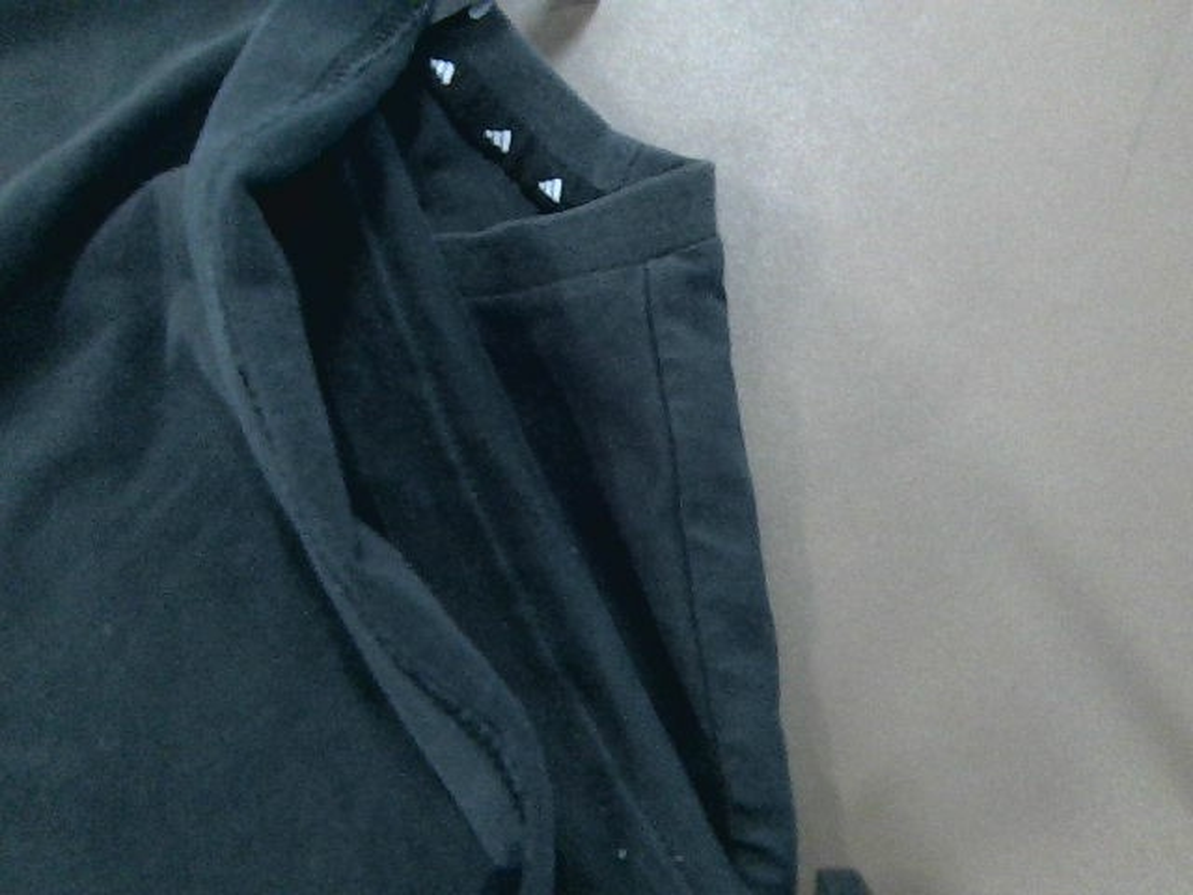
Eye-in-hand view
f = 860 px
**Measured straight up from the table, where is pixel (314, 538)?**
Its height is 2 cm.

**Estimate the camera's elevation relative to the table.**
It's 17 cm up.

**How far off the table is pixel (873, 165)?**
It's 0 cm up.

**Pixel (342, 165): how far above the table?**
Its height is 2 cm.

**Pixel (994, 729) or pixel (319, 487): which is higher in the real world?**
Pixel (319, 487) is higher.

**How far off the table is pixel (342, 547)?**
It's 2 cm up.

